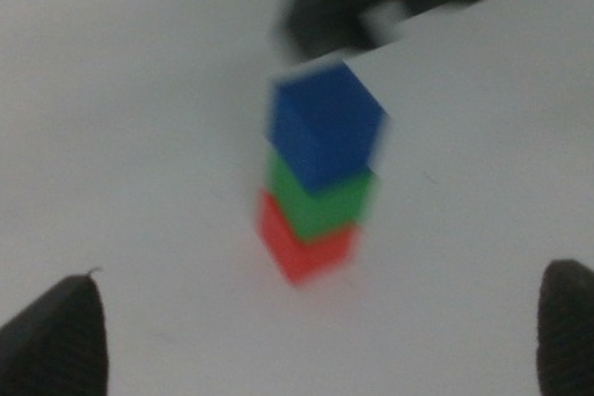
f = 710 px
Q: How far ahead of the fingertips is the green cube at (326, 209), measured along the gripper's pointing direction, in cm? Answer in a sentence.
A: In the gripper's forward direction, the gap from the tips to the green cube at (326, 209) measures 29.4 cm.
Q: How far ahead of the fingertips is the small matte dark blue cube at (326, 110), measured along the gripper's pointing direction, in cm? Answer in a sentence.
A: In the gripper's forward direction, the gap from the tips to the small matte dark blue cube at (326, 110) measures 28.4 cm.
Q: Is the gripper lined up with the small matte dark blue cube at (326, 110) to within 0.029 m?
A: no
